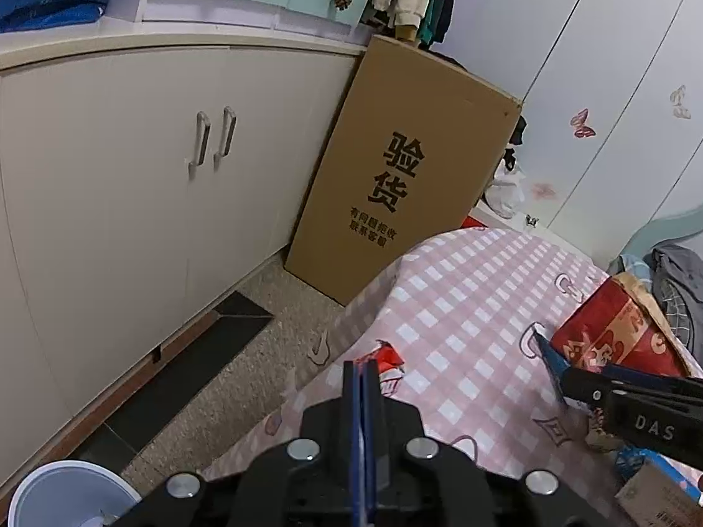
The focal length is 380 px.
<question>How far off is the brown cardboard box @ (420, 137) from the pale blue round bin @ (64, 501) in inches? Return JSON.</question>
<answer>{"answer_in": 44.7}</answer>
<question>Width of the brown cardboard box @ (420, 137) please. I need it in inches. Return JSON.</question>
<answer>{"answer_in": 17.3}</answer>
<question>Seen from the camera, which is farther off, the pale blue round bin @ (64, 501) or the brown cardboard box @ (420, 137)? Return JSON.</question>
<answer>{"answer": "brown cardboard box"}</answer>
